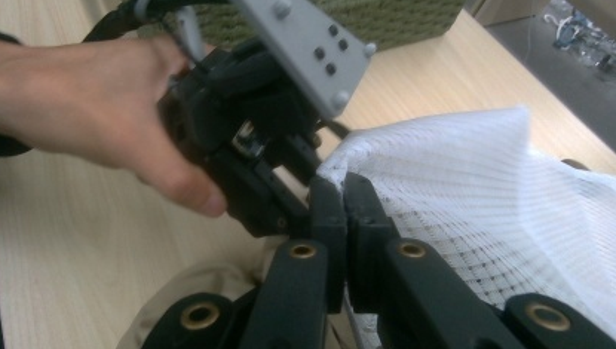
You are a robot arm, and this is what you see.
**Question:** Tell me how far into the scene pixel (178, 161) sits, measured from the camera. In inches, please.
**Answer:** 5.7

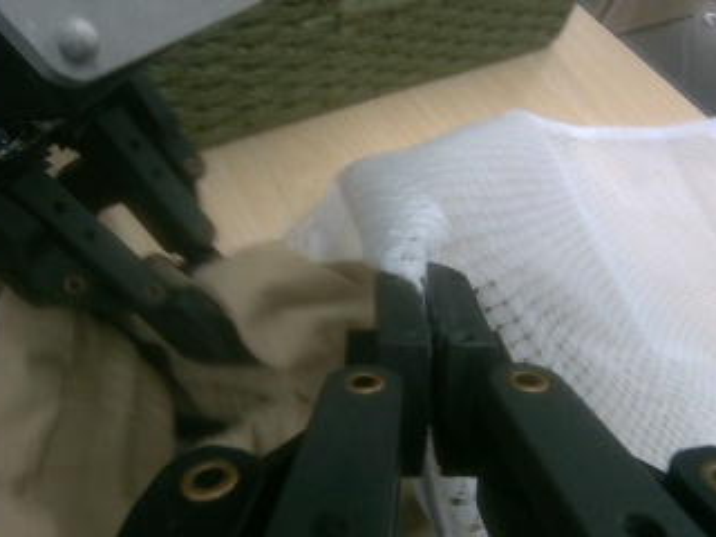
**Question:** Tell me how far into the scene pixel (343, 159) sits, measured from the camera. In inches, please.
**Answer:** 12.4

